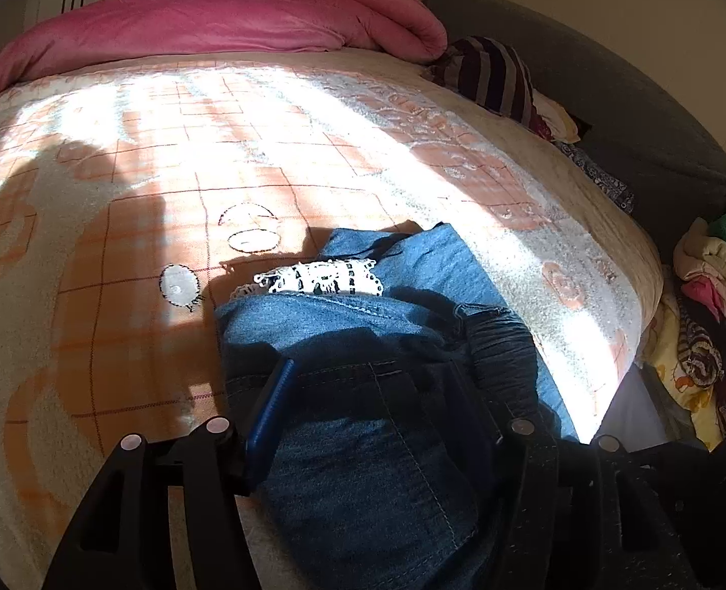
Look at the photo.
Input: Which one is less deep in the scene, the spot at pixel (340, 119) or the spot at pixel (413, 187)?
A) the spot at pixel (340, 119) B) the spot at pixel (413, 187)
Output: B)
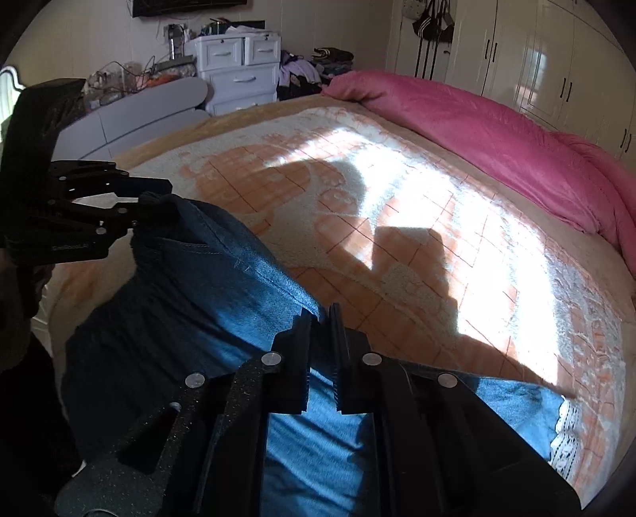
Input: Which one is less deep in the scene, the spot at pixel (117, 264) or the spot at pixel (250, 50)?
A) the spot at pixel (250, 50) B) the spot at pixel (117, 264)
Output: B)
